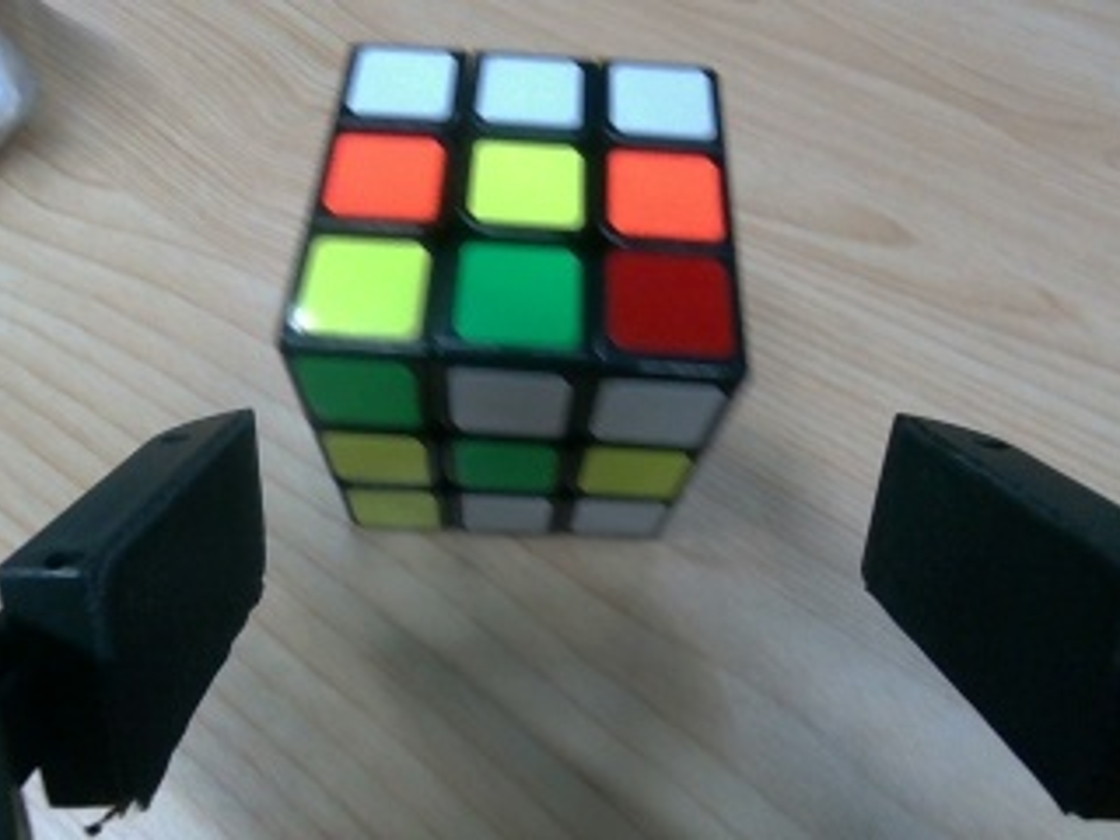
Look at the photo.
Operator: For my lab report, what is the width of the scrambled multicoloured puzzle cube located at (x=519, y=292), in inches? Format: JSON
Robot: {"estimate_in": 2}
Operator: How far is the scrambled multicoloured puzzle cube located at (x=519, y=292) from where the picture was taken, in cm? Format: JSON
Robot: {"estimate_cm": 9}
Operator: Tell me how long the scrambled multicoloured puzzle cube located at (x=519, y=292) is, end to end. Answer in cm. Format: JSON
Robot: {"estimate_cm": 7}
